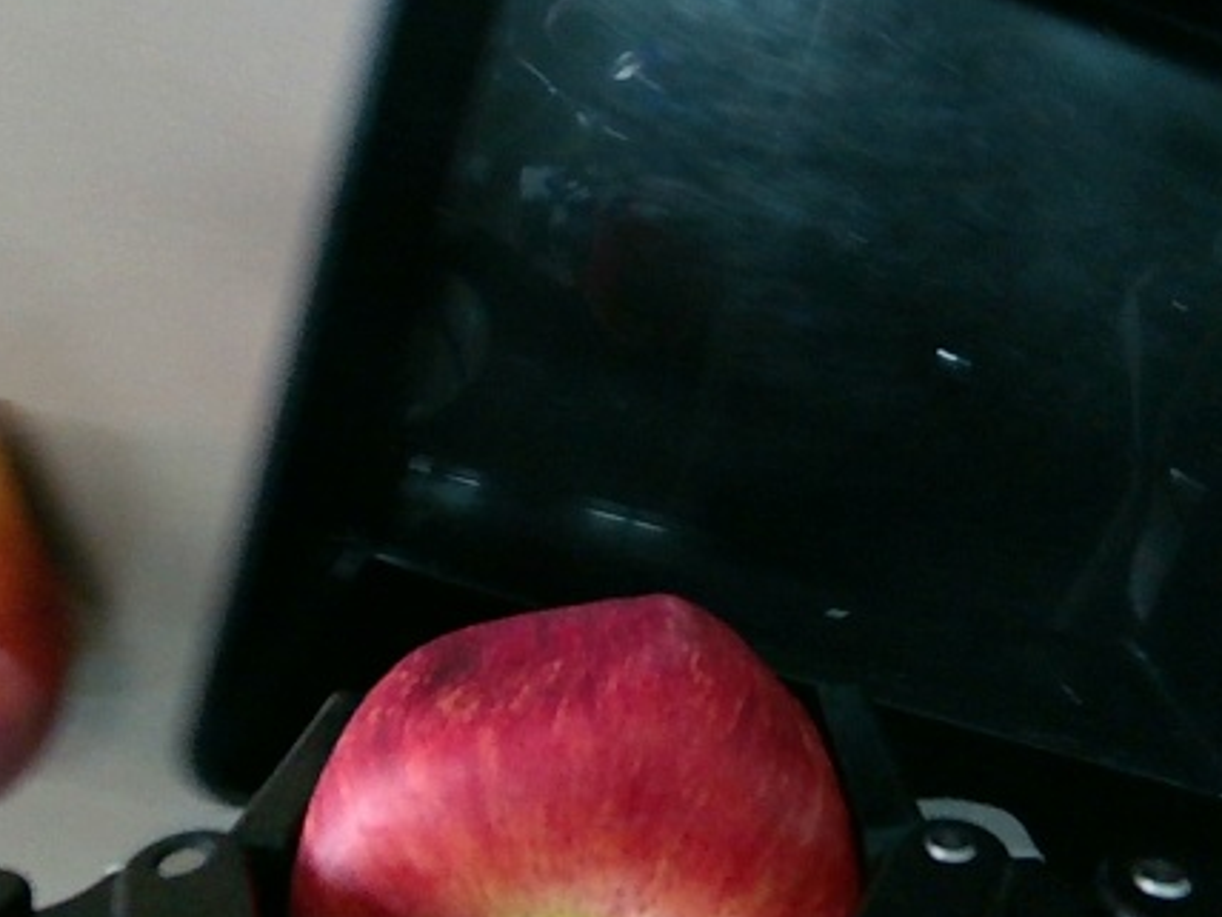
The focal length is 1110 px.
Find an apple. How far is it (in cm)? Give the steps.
Position in the image: (578, 801)
Edge pixels: (312, 794), (840, 794)
Size in the image = 840 - 312 = 528 px
True size: about 6.1 cm
Depth = focal length * true size / size in the image = 1110 * 6.1 / 528 = 12.8 cm
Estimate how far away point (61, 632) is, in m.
0.323
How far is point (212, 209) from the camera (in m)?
0.308
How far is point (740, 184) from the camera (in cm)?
30.7
